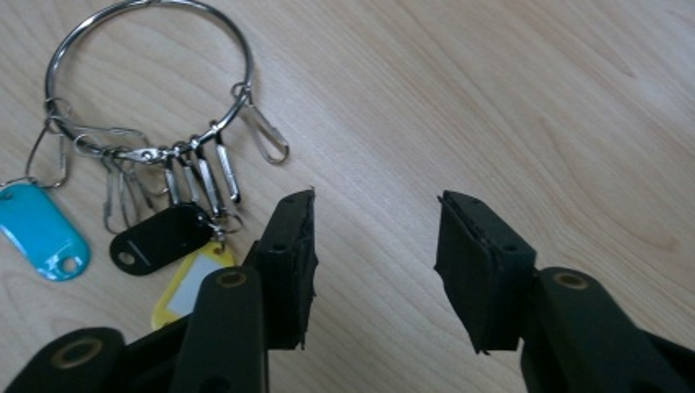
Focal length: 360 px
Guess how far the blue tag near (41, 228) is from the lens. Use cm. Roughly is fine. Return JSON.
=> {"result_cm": 15}
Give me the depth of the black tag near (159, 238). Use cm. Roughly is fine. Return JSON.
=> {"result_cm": 15}
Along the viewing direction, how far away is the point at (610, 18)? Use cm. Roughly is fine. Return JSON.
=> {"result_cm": 20}
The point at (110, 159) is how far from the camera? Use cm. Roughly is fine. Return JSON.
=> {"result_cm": 16}
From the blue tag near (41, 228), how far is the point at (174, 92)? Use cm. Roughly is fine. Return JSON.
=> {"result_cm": 8}
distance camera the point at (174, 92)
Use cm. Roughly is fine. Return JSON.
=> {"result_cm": 17}
